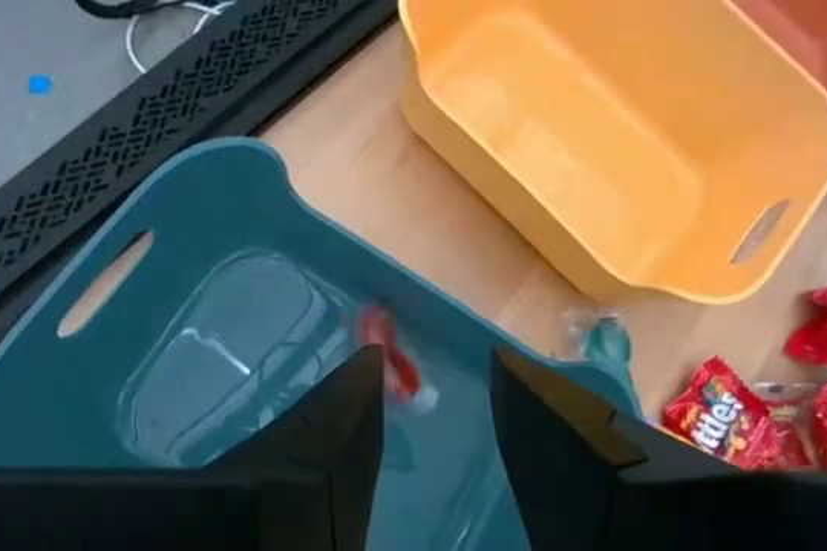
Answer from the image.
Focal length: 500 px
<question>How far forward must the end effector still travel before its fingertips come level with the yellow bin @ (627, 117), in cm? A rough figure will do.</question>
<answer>23 cm</answer>
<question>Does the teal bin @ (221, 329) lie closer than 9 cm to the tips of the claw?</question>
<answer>nope</answer>
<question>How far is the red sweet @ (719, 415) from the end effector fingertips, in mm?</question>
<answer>225 mm</answer>
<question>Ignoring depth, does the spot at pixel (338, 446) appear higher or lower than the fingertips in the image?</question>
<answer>lower</answer>
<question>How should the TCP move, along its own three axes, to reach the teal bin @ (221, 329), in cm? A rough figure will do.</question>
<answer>10 cm to the left, 5 cm down and 12 cm forward</answer>
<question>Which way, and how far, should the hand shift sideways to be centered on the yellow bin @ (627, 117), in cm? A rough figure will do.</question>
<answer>13 cm to the right</answer>
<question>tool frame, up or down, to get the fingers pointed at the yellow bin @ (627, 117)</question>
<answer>up</answer>
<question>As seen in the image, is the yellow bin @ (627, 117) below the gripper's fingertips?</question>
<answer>nope</answer>
